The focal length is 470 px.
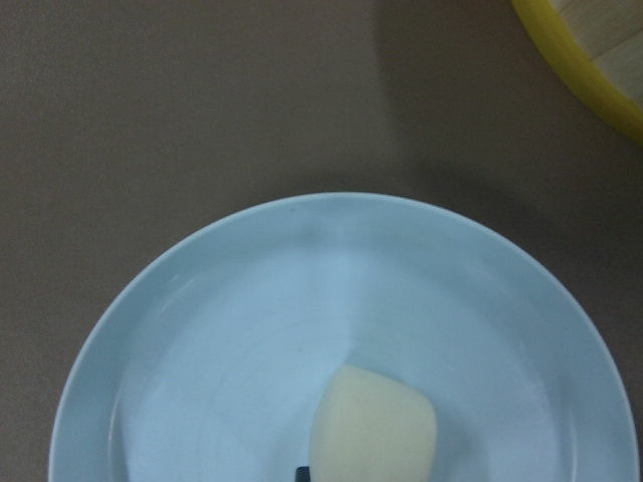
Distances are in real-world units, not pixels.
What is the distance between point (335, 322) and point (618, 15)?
12.3cm

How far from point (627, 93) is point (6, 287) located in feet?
0.71

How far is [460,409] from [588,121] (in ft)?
0.36

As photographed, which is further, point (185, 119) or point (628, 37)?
point (185, 119)

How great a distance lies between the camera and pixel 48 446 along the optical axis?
0.17 meters

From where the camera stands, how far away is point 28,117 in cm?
16.3

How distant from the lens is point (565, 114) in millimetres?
163

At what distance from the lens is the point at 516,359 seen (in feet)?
0.52

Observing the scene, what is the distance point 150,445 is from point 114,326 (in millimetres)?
46

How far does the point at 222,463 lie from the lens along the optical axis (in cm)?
16.2

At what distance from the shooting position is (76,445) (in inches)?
5.87

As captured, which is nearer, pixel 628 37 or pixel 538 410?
pixel 628 37

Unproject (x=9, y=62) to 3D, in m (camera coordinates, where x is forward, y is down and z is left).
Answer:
(0.162, -0.063, 0.109)

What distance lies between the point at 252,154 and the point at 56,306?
8.8cm

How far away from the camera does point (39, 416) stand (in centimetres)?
16.6

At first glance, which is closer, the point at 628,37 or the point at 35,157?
the point at 628,37

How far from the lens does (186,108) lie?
0.16m

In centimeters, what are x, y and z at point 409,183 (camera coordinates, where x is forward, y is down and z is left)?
(16.3, -2.1, -3.1)

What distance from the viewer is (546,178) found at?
16.4 cm

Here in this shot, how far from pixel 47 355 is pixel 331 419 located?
4.03 inches

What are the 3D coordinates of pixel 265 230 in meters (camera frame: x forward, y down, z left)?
(0.150, -0.004, 0.018)
